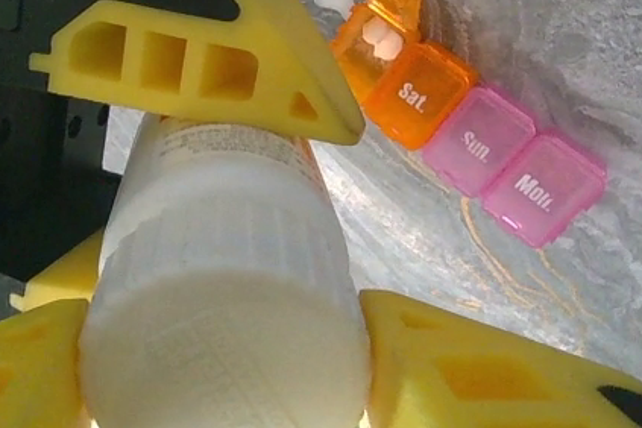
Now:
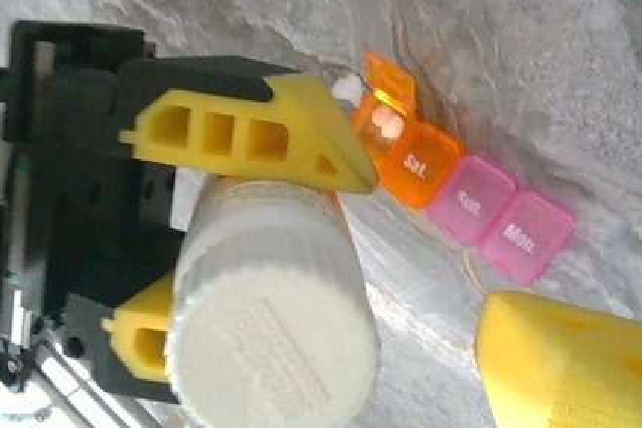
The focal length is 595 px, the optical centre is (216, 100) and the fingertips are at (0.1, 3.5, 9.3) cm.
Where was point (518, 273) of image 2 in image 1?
[526, 231]
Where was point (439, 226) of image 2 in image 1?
[436, 172]
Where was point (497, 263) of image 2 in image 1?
[502, 216]
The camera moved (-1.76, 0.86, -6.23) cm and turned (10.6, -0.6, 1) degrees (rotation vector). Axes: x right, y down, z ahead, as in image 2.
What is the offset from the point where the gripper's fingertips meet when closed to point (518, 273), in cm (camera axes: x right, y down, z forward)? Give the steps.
In image 1: (526, 231)
Lens distortion: small
With the camera's turn undone = (526, 231) rotated by (-10.6, 0.6, -1) degrees = (556, 348)
Disparity in y = 348 - 273 = 75 px
Pixels from centre = 348 - 100 = 248 px
Depth = (focal length * move down - pixels from centre * move ahead) / disparity = (595 * 0.86 - 248 * (-6.23)) / 75 = (511.7 - (-1545.04)) / 75 = 2056.74 / 75 = 27.4 cm
Right of the camera: about 14.0 cm
Down from the camera: about 8.1 cm
From the fingertips = (right, down, depth) - fingertips = (14.0, 8.1, 27.4) - (0.1, 3.5, 9.3) = (13.9, 4.6, 18.1) cm
If I closed now, would that point be between the fingertips? no
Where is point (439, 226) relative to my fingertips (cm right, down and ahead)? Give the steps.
In image 1: (436, 172)
Lens distortion: small
With the camera's turn undone = (436, 172) rotated by (-10.6, 0.6, -1) degrees = (454, 284)
Disparity in y = 284 - 226 = 58 px
Pixels from centre = 284 - 100 = 184 px
Depth = (focal length * move down - pixels from centre * move ahead) / disparity = (595 * 0.86 - 184 * (-6.23)) / 58 = (511.7 - (-1146.32)) / 58 = 1658.02 / 58 = 28.6 cm
Right of the camera = (x - centre x) * depth / focal length = (439 - 216) * 28.6 / 595 = 10.7 cm
Down from the camera = (y - centre y) * depth / focal length = (226 - 100) * 28.6 / 595 = 6.1 cm
From the fingertips = (right, down, depth) - fingertips = (10.7, 6.1, 28.6) - (0.1, 3.5, 9.3) = (10.6, 2.6, 19.3) cm
If I closed now, would that point be between the fingertips? no
